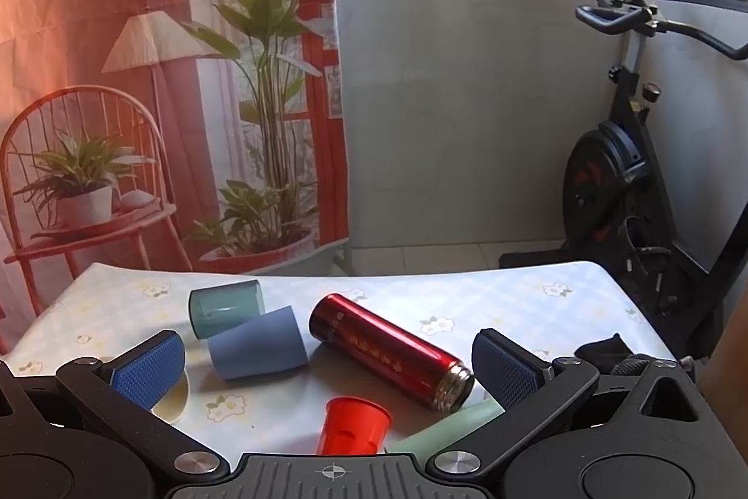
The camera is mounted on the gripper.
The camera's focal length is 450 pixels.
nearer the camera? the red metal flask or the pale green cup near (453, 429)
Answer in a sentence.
Between the red metal flask and the pale green cup near (453, 429), the lens is nearest to the pale green cup.

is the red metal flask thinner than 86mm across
Yes

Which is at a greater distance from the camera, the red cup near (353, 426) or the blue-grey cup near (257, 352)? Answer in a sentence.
Given the red cup near (353, 426) and the blue-grey cup near (257, 352), the farther one from the lens is the blue-grey cup.

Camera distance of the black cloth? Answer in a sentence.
The black cloth sits 456mm from the camera.

